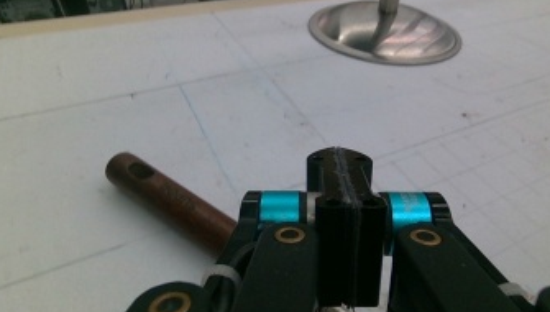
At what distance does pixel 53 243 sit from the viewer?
164 millimetres

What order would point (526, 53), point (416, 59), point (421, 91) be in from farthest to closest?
point (526, 53), point (416, 59), point (421, 91)

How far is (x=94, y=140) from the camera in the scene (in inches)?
8.61

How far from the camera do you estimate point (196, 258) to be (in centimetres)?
15.8

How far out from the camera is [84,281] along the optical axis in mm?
150

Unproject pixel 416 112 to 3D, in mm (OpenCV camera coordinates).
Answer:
(99, -30, 243)

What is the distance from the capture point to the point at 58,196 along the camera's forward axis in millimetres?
186

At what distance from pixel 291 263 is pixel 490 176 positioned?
17.9 cm

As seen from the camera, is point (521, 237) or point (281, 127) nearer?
point (521, 237)

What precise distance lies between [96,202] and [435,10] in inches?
15.62

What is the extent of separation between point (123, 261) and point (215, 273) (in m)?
0.106

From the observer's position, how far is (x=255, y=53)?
30.8 centimetres

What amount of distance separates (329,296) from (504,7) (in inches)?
18.80

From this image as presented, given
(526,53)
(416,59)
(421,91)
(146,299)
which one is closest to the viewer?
(146,299)

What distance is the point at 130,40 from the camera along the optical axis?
1.064 feet

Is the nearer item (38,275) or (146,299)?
(146,299)

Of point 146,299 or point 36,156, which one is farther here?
point 36,156

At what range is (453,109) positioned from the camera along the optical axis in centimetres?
24.6

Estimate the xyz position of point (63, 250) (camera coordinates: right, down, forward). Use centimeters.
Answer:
(-9.2, 4.1, 16.2)

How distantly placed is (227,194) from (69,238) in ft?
0.239

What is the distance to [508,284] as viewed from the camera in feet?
0.192

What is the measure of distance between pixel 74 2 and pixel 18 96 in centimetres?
145.7

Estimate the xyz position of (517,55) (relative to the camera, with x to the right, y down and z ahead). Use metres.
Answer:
(0.225, -0.094, 0.314)
